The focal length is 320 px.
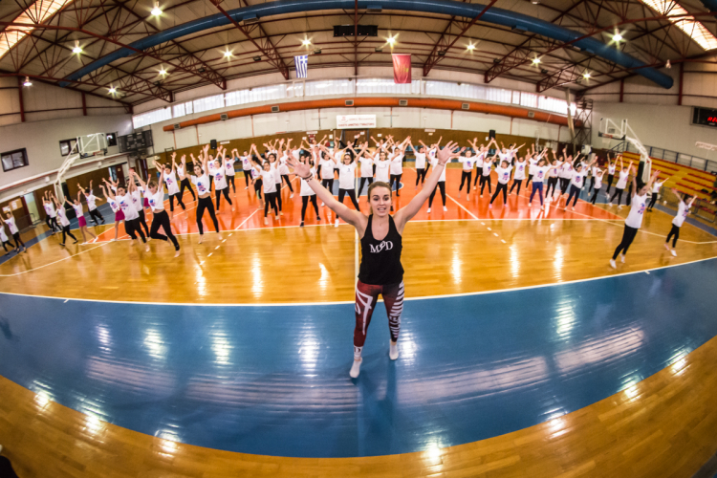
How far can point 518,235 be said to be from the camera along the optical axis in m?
9.45

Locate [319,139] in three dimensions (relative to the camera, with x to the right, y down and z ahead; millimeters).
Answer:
(-3271, -8439, 26875)

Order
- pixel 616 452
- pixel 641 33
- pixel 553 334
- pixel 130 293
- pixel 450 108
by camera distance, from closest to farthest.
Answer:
pixel 616 452 → pixel 553 334 → pixel 130 293 → pixel 641 33 → pixel 450 108

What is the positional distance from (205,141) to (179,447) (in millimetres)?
28971

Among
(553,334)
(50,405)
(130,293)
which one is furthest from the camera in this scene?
(130,293)

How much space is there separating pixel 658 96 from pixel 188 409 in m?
30.5

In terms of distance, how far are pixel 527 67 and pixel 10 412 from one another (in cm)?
3001

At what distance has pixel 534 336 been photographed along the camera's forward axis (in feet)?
16.4

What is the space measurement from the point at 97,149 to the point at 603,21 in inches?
1249

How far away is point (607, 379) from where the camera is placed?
415cm

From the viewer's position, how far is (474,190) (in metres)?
15.0

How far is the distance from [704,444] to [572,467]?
1.51m

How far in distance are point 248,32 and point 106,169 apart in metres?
16.5

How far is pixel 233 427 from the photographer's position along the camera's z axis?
3.54 metres

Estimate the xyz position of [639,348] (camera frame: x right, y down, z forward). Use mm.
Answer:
(4182, 1632, 4742)

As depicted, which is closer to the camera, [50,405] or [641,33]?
[50,405]

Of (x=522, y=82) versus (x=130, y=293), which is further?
(x=522, y=82)

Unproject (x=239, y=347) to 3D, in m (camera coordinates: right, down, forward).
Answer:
(-1.85, 1.69, 4.94)

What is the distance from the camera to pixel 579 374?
4250 mm

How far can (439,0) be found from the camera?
48.2 feet

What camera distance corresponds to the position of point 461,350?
4.70 m

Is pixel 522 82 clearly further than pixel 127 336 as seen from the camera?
Yes

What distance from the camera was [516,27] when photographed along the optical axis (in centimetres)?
1582
